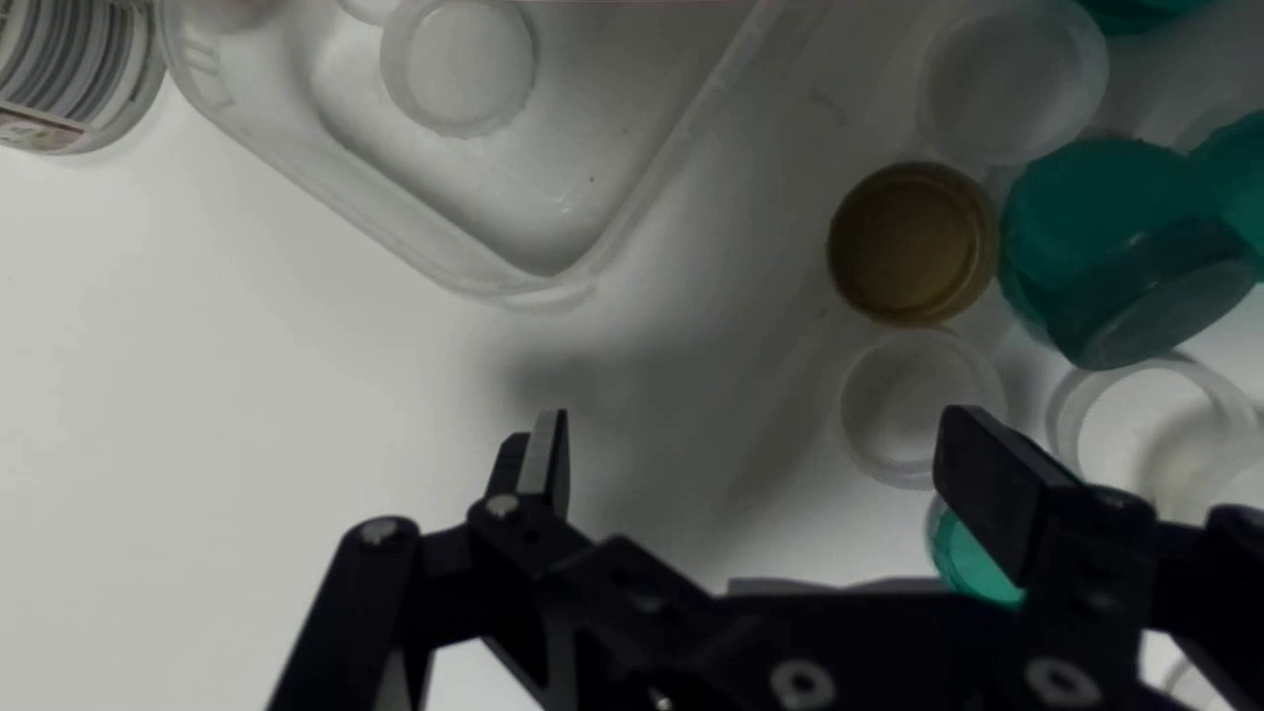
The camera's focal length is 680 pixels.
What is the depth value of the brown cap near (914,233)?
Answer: about 0.169m
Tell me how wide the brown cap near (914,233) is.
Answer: about 0.040m
